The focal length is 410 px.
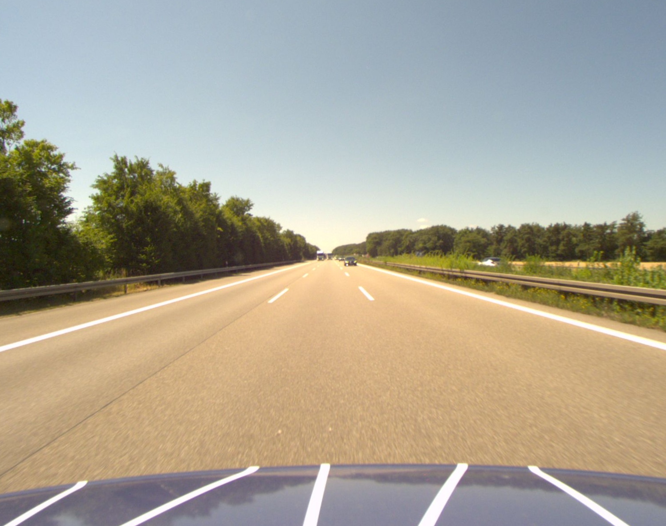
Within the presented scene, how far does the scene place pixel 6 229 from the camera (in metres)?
15.2

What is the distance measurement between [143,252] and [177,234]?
4326mm

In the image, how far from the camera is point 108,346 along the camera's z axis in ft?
25.8

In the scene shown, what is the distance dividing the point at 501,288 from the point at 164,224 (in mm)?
22015

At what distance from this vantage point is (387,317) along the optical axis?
34.4 feet

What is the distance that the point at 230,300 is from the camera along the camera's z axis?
16.0 metres

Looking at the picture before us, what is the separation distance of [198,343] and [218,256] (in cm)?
3711

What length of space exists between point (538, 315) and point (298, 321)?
6.01 metres

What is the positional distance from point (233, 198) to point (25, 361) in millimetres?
50690

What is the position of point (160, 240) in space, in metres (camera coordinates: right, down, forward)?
(-11.36, -1.48, 26.53)

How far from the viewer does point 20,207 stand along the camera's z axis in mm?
15020

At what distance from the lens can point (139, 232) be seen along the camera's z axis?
26185 mm

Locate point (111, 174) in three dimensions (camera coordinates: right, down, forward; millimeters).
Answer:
(-14799, -5880, 26795)

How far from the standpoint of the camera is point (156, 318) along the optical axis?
11.6 m

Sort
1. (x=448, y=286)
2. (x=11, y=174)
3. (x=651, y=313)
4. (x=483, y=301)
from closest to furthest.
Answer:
(x=651, y=313), (x=483, y=301), (x=11, y=174), (x=448, y=286)

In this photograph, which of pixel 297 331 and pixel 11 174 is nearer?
pixel 297 331

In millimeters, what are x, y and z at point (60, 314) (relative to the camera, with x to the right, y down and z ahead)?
(-8899, 1675, 13054)

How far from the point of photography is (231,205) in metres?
55.2

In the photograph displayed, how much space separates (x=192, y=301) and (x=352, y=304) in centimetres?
657

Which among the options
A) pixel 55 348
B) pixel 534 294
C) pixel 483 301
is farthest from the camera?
pixel 483 301

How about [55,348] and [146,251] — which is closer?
[55,348]

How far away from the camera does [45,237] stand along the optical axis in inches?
660

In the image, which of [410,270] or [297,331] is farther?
[410,270]
